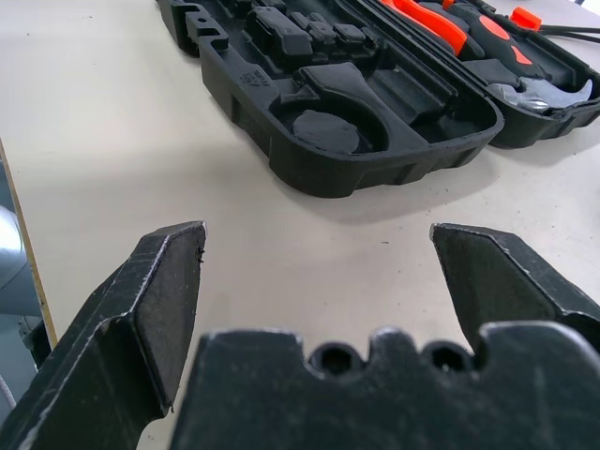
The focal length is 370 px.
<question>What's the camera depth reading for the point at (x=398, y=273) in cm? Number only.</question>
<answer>15.1</answer>
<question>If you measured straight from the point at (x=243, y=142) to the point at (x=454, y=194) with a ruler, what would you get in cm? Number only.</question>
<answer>11.3</answer>
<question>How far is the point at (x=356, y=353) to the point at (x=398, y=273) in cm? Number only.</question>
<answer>10.4</answer>
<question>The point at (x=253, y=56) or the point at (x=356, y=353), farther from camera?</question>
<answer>point at (x=253, y=56)</answer>
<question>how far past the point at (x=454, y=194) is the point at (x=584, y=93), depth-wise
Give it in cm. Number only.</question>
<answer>6.6</answer>
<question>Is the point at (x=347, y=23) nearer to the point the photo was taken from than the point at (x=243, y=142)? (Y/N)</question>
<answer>N</answer>
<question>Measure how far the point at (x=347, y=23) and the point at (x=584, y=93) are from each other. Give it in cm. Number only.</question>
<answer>17.6</answer>
